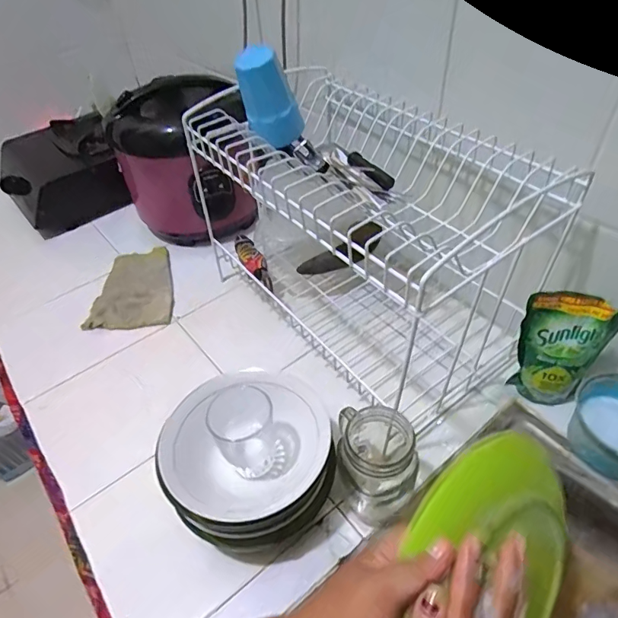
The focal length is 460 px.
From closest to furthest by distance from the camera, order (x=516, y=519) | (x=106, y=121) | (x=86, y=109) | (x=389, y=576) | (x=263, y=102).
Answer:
1. (x=389, y=576)
2. (x=516, y=519)
3. (x=263, y=102)
4. (x=106, y=121)
5. (x=86, y=109)

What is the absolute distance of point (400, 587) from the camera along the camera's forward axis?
28.7cm

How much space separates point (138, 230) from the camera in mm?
1025

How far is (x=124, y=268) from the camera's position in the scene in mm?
836

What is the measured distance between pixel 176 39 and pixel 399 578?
1441mm

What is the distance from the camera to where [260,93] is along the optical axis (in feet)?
1.89

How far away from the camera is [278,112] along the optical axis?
60.2cm

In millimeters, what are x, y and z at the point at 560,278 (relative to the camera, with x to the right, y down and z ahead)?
(313, -38, 568)

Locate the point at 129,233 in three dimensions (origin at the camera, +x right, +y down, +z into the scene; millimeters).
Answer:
(-404, -170, 1026)

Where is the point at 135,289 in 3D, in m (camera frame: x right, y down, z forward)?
(-0.304, -0.034, 0.799)

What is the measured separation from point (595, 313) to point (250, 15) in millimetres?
698

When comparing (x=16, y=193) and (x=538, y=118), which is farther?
(x=16, y=193)

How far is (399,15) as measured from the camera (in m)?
0.69

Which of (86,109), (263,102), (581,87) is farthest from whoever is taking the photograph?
(86,109)

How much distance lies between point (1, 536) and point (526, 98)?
1.90 meters

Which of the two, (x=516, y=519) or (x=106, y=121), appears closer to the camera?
(x=516, y=519)

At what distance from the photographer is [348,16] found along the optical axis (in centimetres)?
66.6

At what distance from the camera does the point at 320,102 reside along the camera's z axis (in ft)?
2.21

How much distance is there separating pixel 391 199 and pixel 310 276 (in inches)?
8.47

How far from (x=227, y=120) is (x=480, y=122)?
1.046ft

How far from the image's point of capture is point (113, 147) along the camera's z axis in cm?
84.8

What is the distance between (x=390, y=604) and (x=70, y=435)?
0.55 m
